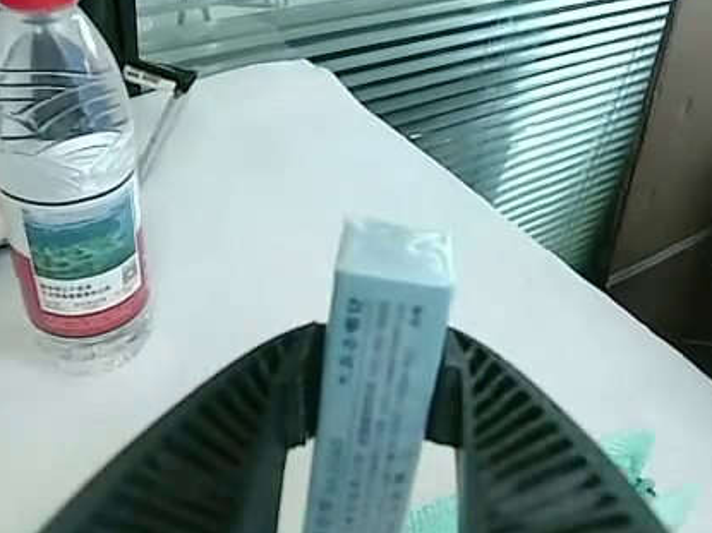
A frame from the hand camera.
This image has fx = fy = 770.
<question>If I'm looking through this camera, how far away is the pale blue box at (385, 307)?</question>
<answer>4.9 in</answer>
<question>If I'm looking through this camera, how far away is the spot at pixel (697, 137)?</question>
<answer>43.9 in</answer>
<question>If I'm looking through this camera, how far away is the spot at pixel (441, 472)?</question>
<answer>16.1 in</answer>
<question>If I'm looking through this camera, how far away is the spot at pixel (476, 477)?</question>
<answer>3.9 in</answer>
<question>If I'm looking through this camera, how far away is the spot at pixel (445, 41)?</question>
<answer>33.3 in</answer>
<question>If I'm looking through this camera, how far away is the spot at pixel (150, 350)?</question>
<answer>17.7 in</answer>
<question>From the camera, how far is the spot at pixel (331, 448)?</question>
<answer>5.3 in</answer>
